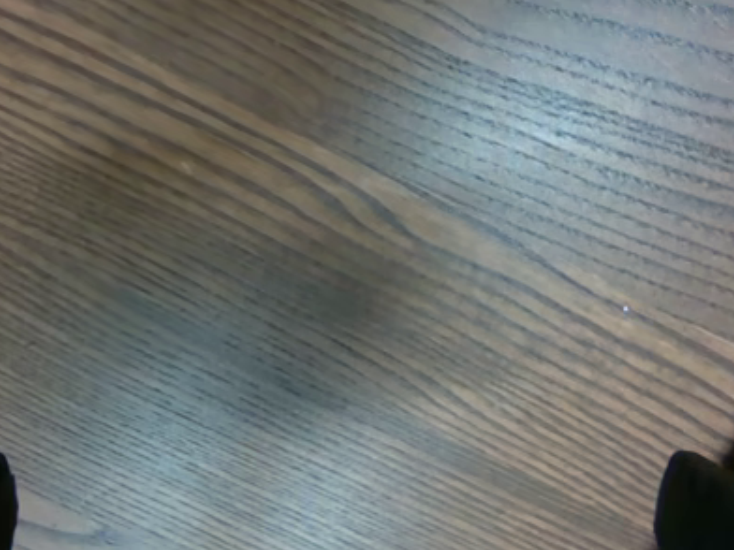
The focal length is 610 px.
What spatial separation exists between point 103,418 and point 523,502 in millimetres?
154

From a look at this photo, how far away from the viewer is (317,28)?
0.600 ft

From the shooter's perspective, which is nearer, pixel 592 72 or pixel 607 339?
pixel 592 72

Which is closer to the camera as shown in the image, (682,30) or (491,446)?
(682,30)

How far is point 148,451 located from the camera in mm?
216

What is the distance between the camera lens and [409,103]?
18.9 cm

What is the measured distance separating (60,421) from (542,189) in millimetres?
185

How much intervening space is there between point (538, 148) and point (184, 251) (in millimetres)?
118

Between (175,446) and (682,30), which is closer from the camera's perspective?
(682,30)

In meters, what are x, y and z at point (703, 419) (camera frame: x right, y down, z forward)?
(0.116, 0.050, 0.218)

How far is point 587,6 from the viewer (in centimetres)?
18.5

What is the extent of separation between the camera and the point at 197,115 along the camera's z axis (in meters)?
0.187

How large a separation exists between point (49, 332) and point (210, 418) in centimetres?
6.3

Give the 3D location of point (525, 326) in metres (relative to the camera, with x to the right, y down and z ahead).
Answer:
(0.053, 0.017, 0.208)

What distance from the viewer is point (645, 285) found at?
20.6 cm

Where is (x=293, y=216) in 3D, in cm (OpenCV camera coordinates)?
(-2.4, -1.9, 19.6)

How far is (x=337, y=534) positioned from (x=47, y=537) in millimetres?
111

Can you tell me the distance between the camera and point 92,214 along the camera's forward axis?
7.62 inches

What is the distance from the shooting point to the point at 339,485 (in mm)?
221

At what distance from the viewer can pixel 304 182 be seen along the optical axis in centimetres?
19.4

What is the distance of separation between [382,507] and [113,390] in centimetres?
10.6
